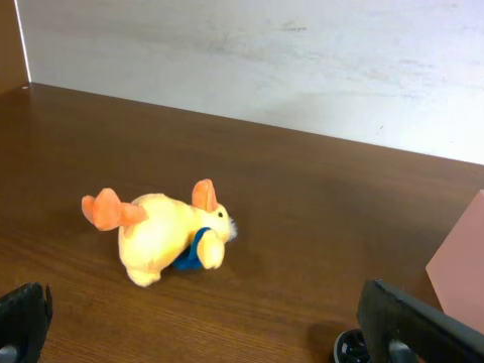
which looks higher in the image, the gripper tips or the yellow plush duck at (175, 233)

The yellow plush duck at (175, 233)

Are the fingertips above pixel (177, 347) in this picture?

Yep

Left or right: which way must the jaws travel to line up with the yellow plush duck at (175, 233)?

Left

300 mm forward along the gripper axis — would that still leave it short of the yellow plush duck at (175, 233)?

Nope

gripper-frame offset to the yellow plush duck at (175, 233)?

Left by 27 mm; down by 90 mm; forward by 161 mm

